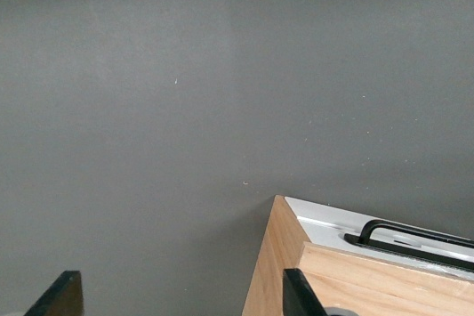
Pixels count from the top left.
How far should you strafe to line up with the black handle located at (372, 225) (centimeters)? right 22 cm
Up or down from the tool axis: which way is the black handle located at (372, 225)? down
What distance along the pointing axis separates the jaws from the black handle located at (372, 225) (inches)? about 10 in
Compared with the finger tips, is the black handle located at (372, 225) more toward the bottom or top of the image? top
